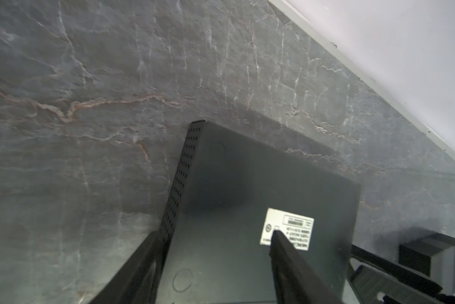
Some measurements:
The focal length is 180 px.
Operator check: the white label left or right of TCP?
right
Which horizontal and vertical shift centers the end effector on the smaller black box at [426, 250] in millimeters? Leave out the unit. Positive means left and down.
-274, +137
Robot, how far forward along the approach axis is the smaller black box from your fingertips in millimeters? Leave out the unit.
85
